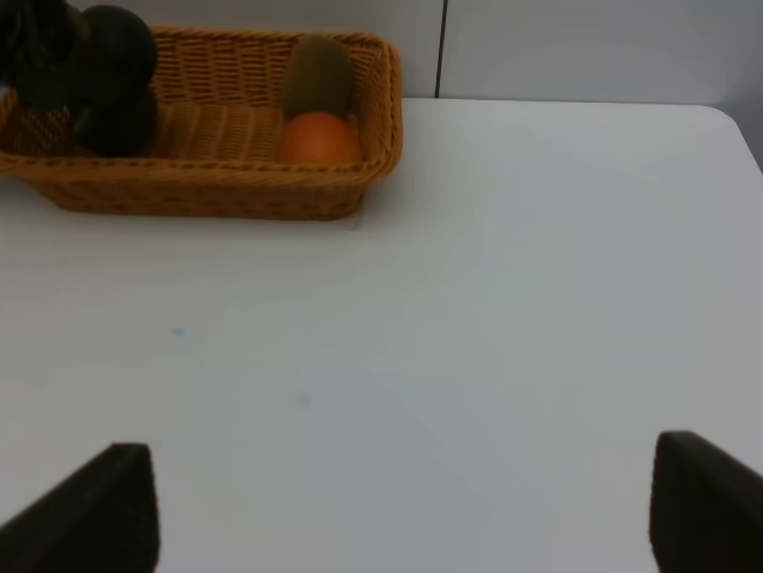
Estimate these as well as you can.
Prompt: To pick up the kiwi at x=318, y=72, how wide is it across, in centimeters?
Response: That'd be about 5.5 centimeters.

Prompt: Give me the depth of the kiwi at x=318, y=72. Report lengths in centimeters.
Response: The depth is 60.0 centimeters.

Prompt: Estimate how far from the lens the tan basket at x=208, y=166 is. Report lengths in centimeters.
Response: Around 51.8 centimeters.

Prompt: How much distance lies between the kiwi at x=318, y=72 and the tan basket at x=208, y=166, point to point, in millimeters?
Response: 142 millimeters or so.

